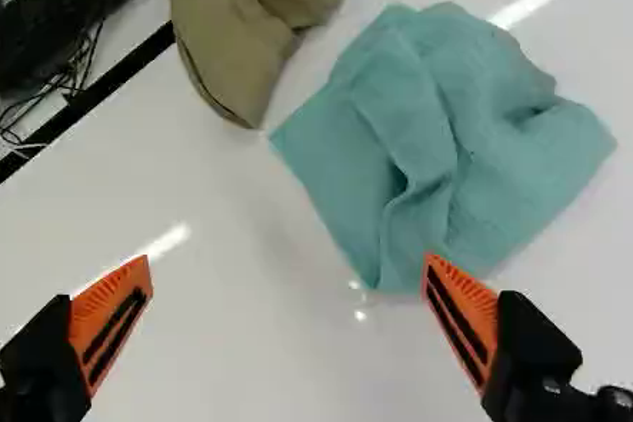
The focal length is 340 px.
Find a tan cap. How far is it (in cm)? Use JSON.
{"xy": [233, 16], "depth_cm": 37.1}
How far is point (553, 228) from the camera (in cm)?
27.0
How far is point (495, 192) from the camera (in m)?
0.26
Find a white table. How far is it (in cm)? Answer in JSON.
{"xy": [253, 416], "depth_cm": 31.4}
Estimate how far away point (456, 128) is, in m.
0.27
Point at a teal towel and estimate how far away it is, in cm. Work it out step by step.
Pixel: (446, 139)
Opposite edges: (337, 245), (526, 56)
Apparent size = sqrt((526 - 337)**2 + (245 - 56)**2) = 267 px
Actual size ~ 21.4 cm
Distance = focal length * actual size / apparent size = 340 * 21.4 / 267 = 27.3 cm
